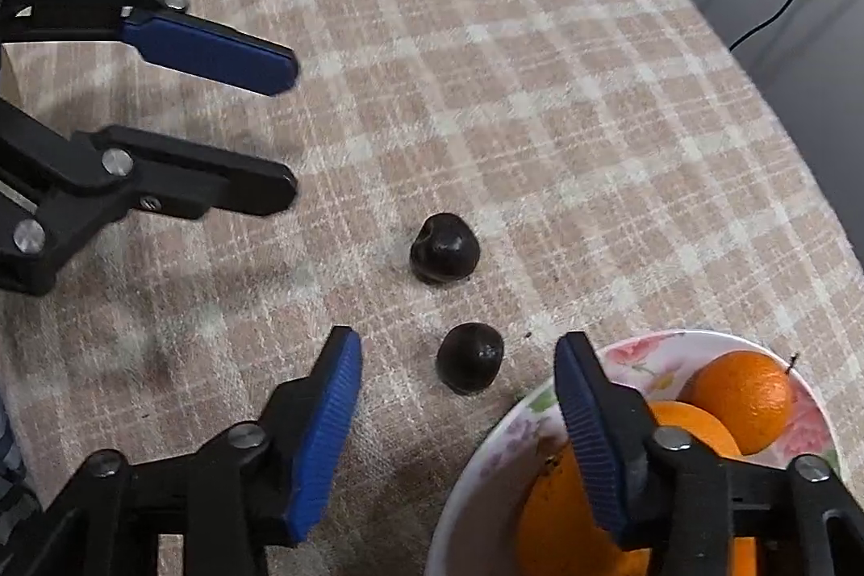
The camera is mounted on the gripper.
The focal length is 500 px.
Would cropping away the right half of this picture keep the biggest orange @ (577, 571) in view?
=> no
If a portrait-mode effect kept the foreground crisp and blurred the background, which of the biggest orange @ (577, 571) or the smooth dark round fruit @ (469, 356) would end up sharper?
=> the biggest orange
